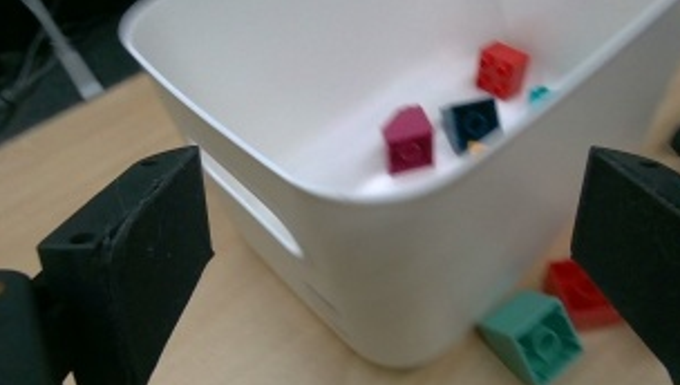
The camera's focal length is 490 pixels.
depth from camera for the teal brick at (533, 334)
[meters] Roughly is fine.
0.22 m
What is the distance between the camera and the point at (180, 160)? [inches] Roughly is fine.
4 in
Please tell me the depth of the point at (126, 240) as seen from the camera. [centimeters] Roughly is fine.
7 cm
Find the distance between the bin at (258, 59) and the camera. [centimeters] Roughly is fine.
28 cm
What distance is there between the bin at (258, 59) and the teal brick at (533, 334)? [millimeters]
209 mm
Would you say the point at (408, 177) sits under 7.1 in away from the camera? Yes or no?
no
